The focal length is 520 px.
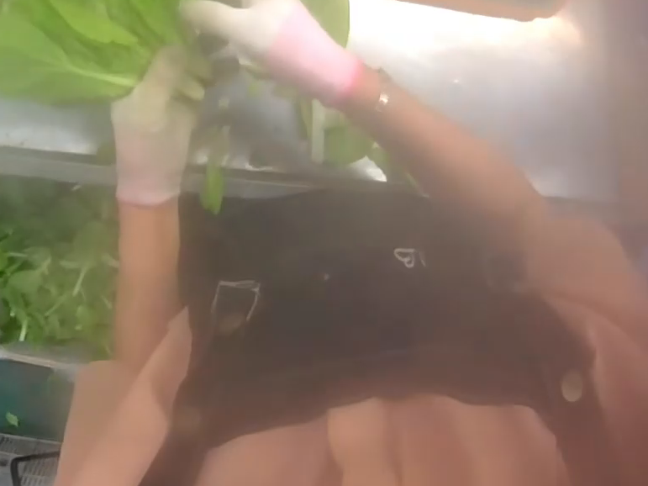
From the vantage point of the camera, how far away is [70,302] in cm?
101.2

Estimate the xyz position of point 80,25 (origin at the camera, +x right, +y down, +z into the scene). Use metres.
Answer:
(-0.153, -0.142, 0.287)

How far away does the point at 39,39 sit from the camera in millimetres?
291

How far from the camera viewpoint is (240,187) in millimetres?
497

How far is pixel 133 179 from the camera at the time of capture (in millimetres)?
373

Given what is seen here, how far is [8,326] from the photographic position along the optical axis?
102.1cm

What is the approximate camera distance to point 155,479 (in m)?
0.231

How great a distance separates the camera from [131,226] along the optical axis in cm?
39.4

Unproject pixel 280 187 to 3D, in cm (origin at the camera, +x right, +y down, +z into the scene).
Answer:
(-4.3, -5.4, 51.0)

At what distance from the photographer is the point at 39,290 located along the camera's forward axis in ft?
3.309

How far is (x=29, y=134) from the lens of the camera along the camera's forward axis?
17.66 inches
